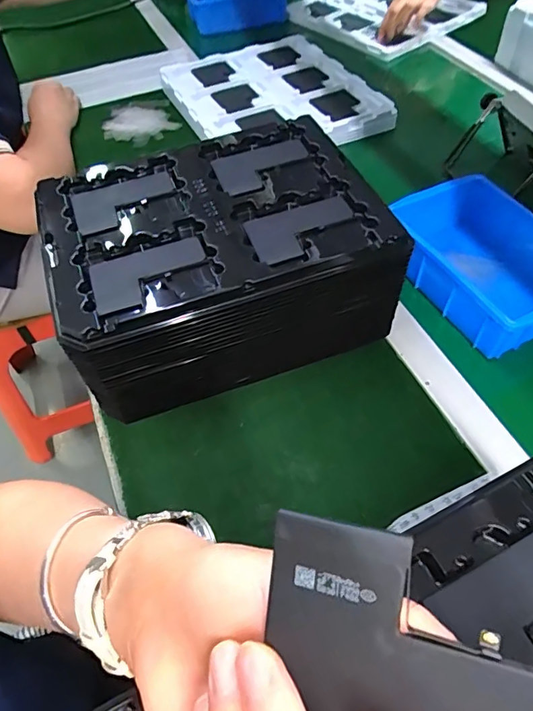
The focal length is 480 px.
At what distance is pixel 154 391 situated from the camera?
16.88 inches

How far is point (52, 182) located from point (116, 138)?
35.2cm

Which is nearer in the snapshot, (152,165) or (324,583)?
(324,583)

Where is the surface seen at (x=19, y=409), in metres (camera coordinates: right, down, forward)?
(-0.562, 0.123, 1.089)

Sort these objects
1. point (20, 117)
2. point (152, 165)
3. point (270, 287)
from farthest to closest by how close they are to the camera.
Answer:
point (20, 117) → point (152, 165) → point (270, 287)

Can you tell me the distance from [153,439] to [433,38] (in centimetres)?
93.1

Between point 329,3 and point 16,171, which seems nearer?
point 16,171

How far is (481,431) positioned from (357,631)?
1.179 ft

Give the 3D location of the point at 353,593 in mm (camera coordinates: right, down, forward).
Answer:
(24, 66, 134)

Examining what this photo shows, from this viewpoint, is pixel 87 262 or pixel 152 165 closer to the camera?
pixel 87 262

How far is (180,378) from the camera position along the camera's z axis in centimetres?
42.9

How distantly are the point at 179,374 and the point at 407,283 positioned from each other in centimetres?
27.4

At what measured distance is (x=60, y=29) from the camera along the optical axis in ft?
3.341

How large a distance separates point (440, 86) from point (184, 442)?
1.017m

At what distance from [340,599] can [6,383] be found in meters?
1.076

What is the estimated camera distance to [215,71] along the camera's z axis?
84.7 cm

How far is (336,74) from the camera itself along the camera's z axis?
812mm

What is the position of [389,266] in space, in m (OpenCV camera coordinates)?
(0.105, -0.076, 0.409)

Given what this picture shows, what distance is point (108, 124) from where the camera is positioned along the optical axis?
78.7 cm

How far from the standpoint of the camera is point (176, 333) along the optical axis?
0.381 metres

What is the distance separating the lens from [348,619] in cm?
13.4

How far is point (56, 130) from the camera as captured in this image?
2.419 ft

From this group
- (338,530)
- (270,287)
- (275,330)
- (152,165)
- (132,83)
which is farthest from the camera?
(132,83)
